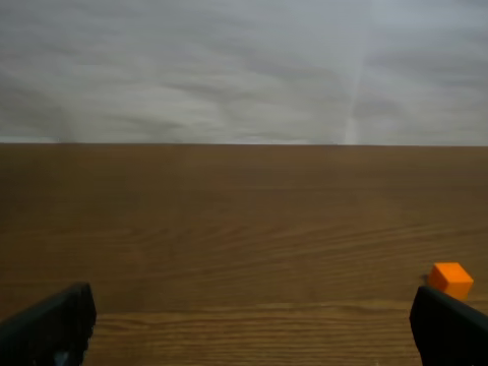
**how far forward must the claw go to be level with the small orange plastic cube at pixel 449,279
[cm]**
roughly 18.3 cm

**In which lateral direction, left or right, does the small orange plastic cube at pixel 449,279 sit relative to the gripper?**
right

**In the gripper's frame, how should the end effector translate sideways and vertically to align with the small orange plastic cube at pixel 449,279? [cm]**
18.2 cm to the right, then 14.9 cm down

